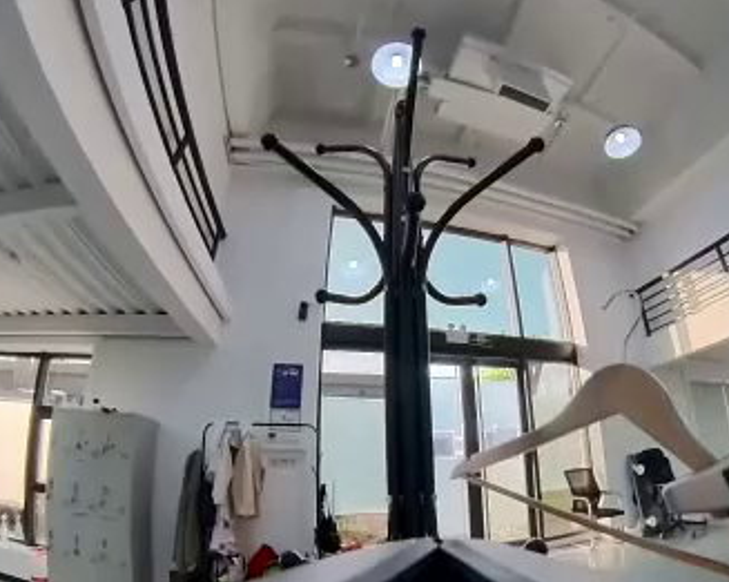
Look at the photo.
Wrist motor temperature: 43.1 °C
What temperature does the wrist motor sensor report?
43.1 °C
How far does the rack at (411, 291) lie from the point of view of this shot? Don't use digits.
forty-one centimetres
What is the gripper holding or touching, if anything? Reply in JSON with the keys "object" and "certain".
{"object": "possibly the wooden clothes hanger at the right", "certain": false}
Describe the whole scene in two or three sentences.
A tall black coat stand with curved arms rises in the middle of a white room with a high ceiling, round lights and large windows. A wooden hanger is close to the camera on the right, and clothes hang on a rail in the background at the left near a pale grey cabinet. Black railings run along raised levels on both sides, and an office chair stands near the glass doors.
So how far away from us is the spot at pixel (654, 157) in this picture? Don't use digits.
four hundred two centimetres
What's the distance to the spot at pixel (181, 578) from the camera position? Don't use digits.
two hundred nine centimetres
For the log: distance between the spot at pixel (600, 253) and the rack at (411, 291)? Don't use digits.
five hundred sixty-one centimetres
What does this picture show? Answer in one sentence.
It shows a black coat stand seen from a low angle in a bright, high-ceilinged room, with a wooden clothes hanger at the right.
